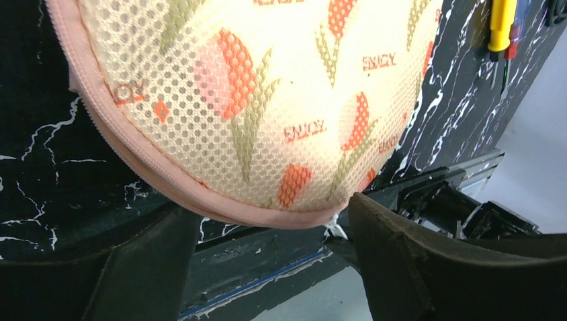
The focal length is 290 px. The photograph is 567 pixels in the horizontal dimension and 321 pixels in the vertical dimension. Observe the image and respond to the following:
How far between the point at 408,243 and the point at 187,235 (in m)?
0.092

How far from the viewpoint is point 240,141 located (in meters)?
0.110

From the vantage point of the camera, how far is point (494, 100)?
1.401 feet

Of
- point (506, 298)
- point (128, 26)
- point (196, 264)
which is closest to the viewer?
point (506, 298)

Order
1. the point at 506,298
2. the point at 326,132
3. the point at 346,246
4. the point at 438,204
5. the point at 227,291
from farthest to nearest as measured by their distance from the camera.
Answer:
the point at 438,204
the point at 227,291
the point at 346,246
the point at 326,132
the point at 506,298

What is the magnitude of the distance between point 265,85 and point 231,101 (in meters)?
0.015

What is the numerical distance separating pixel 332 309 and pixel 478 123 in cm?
35.3

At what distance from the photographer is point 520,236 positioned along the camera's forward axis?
0.149 meters

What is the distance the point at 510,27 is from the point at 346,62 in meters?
0.283

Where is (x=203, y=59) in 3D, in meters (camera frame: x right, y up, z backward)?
(-0.026, 0.033, -0.094)

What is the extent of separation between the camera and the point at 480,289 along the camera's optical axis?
0.181 ft

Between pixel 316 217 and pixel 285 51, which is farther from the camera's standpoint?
pixel 316 217

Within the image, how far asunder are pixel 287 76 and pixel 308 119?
0.021 m

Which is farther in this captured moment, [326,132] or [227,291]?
[227,291]

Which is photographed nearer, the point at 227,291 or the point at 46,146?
the point at 46,146

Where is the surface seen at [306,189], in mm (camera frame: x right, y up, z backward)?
(11, -14, -135)

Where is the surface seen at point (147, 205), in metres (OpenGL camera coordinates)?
(-0.075, -0.025, -0.157)

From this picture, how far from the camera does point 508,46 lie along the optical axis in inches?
12.65

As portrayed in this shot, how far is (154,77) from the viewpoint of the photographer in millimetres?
88

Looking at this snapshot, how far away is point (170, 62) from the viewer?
0.090 m

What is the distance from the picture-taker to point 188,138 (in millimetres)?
99

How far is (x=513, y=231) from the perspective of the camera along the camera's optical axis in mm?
344

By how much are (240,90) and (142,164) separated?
4.2 centimetres
